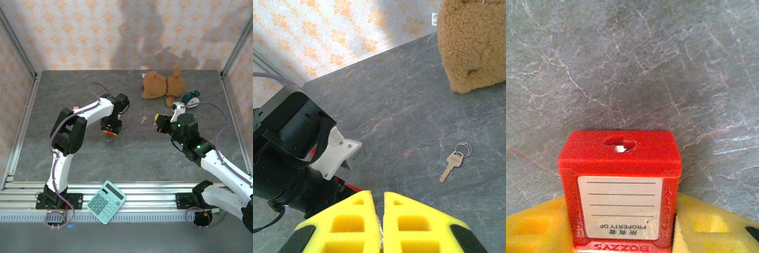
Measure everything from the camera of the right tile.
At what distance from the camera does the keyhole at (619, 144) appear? 7.5 centimeters.
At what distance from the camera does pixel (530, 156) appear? 8.9 centimeters.
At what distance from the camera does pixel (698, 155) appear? 8.3 centimeters.
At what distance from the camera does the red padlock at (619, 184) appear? 6.5 centimeters.
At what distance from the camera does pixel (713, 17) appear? 6.2 centimeters.
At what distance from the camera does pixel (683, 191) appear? 9.2 centimeters.
